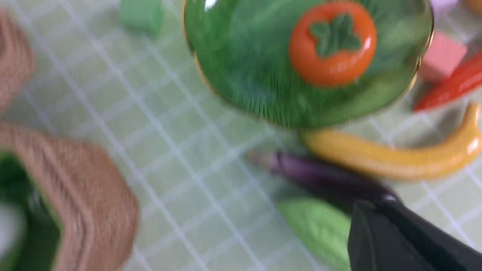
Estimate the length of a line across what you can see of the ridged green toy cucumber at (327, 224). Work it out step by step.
Physical span ≈ 4.6 cm
Edges: (305, 245), (341, 212)
Apparent span = √((341 - 305)² + (245 - 212)²) = 49 px
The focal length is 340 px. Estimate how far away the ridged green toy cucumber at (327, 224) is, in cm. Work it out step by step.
Depth = focal length × physical span / apparent span = 340 × 4.6 / 49 = 31.9 cm
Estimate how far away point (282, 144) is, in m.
0.371
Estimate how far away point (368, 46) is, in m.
0.313
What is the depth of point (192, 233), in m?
0.356
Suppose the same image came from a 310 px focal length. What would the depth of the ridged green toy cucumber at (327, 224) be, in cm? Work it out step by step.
Depth = focal length × physical span / apparent span = 310 × 4.6 / 49 = 29.1 cm
